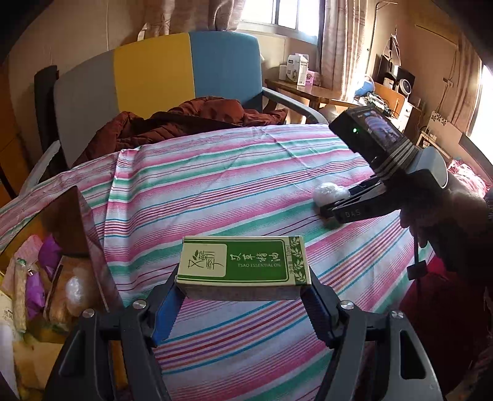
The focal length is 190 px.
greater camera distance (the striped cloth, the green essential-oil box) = striped cloth
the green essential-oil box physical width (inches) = 1.5
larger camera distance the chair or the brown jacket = chair
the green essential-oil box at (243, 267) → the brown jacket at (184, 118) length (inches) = 20.2
